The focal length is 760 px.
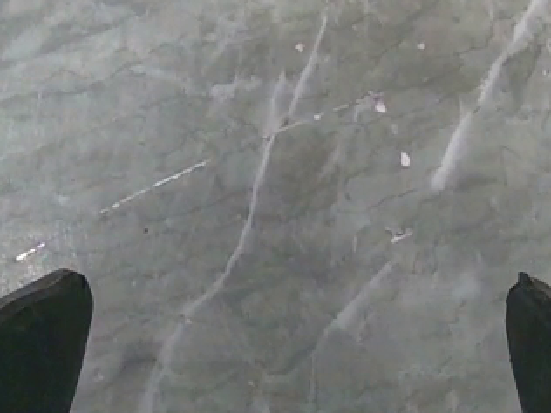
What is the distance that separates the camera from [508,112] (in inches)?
7.82

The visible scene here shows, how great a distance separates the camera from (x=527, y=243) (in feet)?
0.611

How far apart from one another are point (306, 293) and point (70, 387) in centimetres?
6.1

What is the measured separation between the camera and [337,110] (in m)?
0.198

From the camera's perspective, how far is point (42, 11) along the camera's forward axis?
20.7 cm

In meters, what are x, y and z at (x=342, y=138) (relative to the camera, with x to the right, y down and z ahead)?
(0.018, -0.018, 0.195)

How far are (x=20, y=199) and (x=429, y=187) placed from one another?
0.334 ft

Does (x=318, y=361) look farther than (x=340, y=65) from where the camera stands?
No

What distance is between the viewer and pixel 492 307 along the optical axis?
7.11 inches

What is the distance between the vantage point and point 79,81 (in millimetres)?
200

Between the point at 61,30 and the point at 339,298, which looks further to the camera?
the point at 61,30

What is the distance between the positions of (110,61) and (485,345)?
4.74 inches

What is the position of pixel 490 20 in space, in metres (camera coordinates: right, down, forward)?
(0.061, -0.053, 0.208)

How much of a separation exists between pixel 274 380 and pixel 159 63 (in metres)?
0.088

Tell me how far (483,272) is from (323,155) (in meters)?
0.050

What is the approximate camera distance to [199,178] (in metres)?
0.191

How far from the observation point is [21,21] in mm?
205

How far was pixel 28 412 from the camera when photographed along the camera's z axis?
12.3cm

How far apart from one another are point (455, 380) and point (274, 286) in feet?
0.158

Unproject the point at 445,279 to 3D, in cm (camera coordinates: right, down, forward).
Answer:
(4.2, 1.8, 18.3)

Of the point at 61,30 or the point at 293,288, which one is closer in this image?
the point at 293,288
